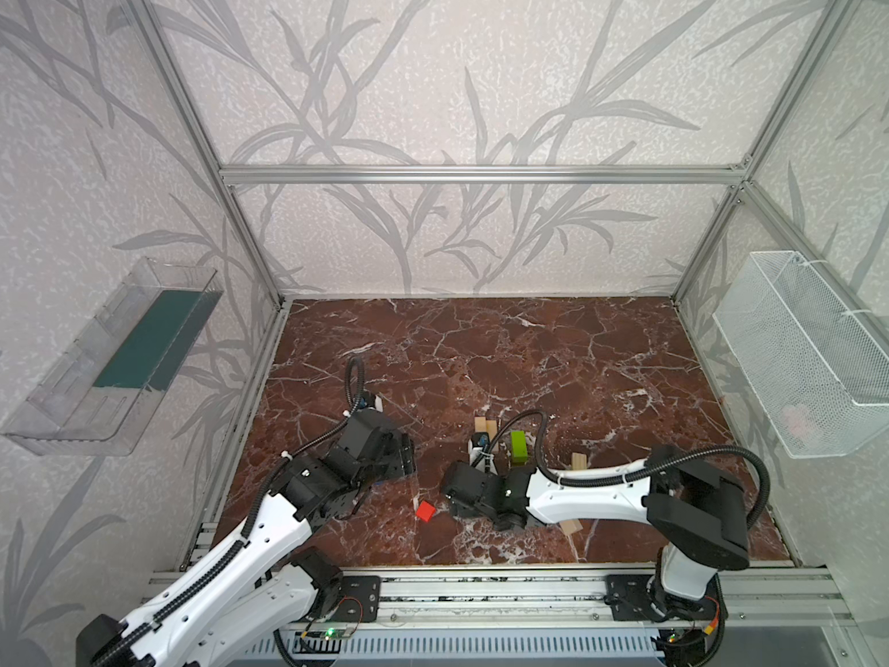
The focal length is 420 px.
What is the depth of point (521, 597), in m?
0.766
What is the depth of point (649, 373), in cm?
107.4
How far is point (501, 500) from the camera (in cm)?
61.7
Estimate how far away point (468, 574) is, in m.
0.785
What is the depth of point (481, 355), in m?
1.107
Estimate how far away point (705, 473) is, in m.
0.480
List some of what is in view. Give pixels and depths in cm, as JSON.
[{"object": "red block", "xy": [425, 510], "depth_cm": 84.9}, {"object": "aluminium base rail", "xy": [499, 599], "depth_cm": 76.6}]
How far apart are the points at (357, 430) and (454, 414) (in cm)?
44.5
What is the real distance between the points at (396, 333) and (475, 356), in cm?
22.8
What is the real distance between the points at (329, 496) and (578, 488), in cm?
31.2
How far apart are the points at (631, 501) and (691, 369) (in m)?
0.733
